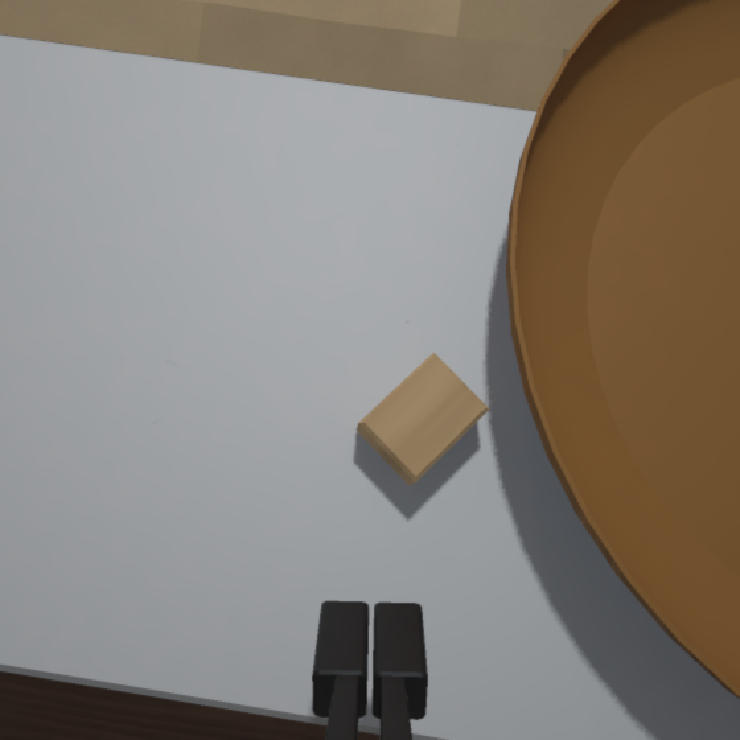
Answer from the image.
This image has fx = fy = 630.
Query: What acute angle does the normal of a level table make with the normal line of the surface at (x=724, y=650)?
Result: 39°
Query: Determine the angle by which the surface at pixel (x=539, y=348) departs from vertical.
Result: 54°
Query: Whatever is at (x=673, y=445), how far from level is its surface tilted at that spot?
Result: 0°
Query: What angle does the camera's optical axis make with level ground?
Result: 76°
